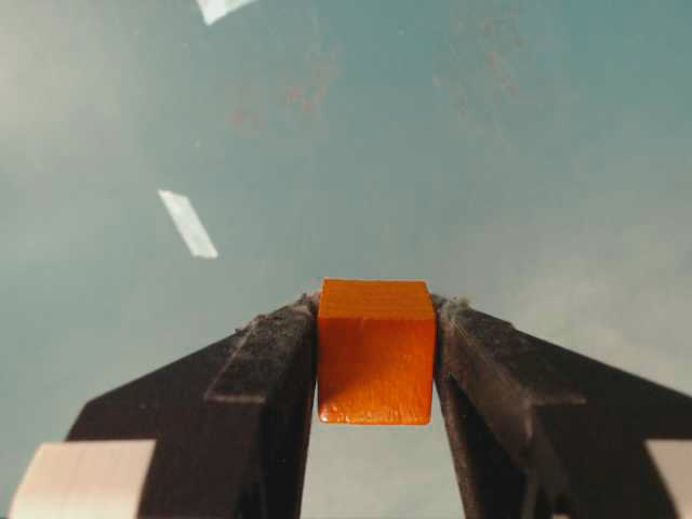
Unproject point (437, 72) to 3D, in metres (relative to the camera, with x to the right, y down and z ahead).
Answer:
(0.040, -0.082, 0.293)

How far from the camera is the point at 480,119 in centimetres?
29.9

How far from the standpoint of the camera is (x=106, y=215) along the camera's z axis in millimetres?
314

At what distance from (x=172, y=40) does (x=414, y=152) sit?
0.365ft

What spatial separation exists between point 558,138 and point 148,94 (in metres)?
0.175

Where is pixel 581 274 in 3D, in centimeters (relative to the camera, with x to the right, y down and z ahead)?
(10.9, 0.2, 32.1)

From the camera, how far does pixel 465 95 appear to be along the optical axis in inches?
11.65

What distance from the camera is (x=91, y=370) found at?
33.8cm

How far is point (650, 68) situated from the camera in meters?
0.292

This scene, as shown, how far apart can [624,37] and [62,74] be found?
23.4cm

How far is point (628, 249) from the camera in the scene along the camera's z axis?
317mm

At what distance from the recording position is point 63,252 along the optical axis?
1.050 ft

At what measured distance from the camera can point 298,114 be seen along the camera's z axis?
299 mm

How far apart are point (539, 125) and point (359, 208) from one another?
8.4cm

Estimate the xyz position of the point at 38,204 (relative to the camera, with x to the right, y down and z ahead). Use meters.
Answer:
(-0.135, -0.029, 0.313)

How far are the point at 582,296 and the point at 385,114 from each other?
0.124m

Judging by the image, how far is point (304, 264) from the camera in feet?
1.051

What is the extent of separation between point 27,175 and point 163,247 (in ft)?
0.217
